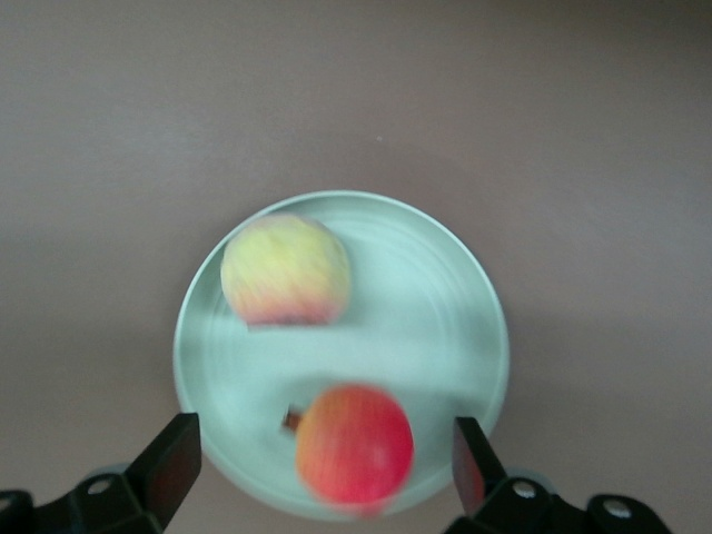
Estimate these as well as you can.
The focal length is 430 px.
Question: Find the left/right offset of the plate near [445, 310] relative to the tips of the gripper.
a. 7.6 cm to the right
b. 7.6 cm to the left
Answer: a. 7.6 cm to the right

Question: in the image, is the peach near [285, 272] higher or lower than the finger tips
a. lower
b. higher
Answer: b. higher

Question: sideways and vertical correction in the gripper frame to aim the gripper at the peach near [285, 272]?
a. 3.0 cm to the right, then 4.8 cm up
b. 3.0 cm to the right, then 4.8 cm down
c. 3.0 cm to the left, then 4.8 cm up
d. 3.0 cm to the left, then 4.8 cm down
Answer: c. 3.0 cm to the left, then 4.8 cm up

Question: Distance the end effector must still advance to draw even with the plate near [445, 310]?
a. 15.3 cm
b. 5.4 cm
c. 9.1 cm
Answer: a. 15.3 cm

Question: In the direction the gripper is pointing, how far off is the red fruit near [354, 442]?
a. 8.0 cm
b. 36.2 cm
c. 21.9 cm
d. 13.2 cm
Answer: a. 8.0 cm

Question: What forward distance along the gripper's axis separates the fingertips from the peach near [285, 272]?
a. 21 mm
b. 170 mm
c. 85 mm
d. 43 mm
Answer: c. 85 mm

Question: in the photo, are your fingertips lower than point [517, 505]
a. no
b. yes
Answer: a. no

